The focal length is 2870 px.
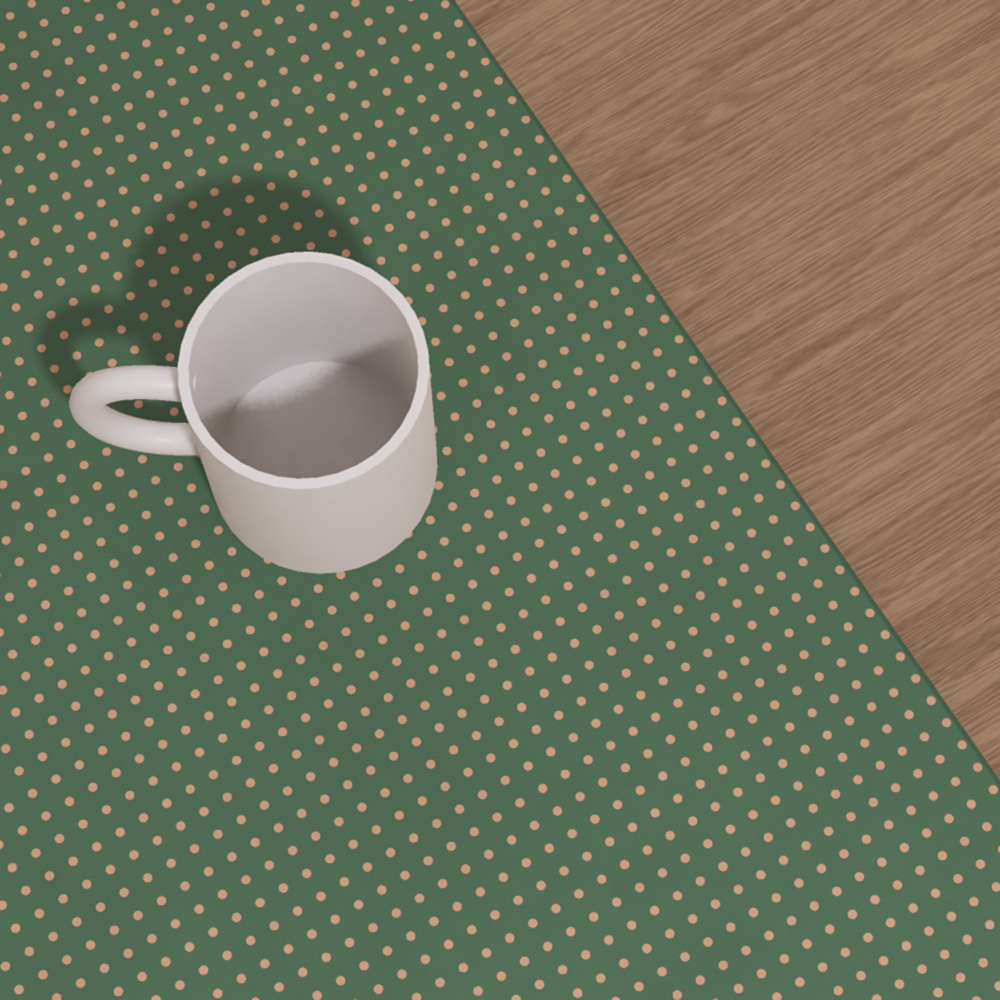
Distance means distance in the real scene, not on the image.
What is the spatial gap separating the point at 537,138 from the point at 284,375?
4.55 inches

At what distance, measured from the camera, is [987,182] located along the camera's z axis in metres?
1.78

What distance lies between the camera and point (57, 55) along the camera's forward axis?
3.100 feet

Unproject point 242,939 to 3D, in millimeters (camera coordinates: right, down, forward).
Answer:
(-77, 132, 860)

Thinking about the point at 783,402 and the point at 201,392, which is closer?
the point at 201,392

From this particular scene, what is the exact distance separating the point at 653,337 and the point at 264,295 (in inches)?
5.42

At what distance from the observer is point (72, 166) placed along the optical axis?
933 mm

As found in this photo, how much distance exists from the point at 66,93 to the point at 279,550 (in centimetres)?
17.9

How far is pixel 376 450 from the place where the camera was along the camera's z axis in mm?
900

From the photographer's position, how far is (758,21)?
1811 millimetres

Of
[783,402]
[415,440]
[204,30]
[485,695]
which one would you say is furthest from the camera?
[783,402]

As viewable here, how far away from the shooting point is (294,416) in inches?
35.58

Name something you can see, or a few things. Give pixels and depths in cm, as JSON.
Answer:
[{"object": "mug", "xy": [293, 409], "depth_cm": 90.4}]

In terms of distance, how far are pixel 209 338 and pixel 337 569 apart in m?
0.09

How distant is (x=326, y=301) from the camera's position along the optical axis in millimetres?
857

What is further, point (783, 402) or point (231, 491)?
point (783, 402)

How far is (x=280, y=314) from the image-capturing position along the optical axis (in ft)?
2.83

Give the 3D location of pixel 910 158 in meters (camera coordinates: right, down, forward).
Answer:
(0.255, -0.212, 1.784)
